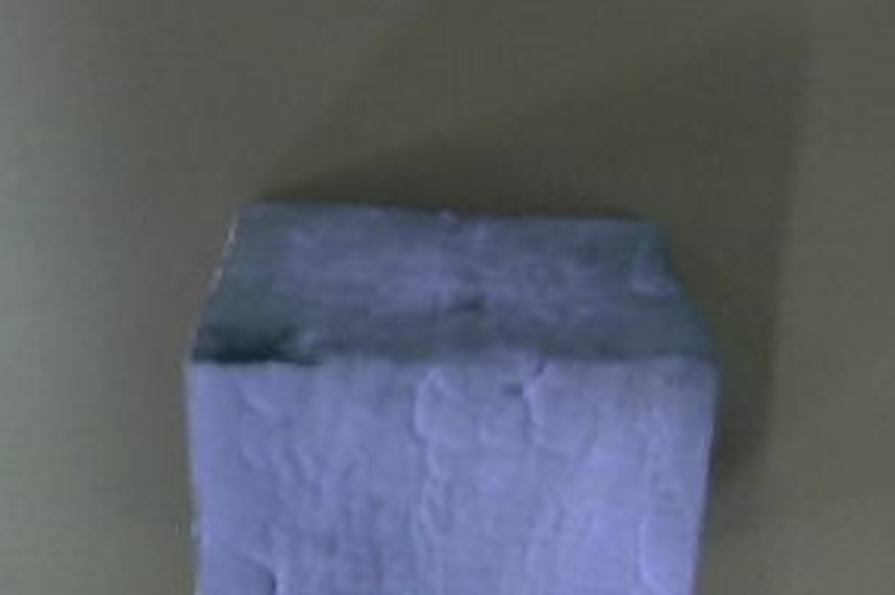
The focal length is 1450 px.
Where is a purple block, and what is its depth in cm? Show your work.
Location: (452, 414)
Edges: (196, 478), (702, 504)
Apparent span = sqrt((702 - 196)**2 + (504 - 478)**2) = 507 px
Real span ~ 5.9 cm
Depth = focal length * real span / apparent span = 1450 * 5.9 / 507 = 16.9 cm
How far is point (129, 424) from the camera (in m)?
0.230
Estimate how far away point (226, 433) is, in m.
0.165
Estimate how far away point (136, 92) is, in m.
0.209
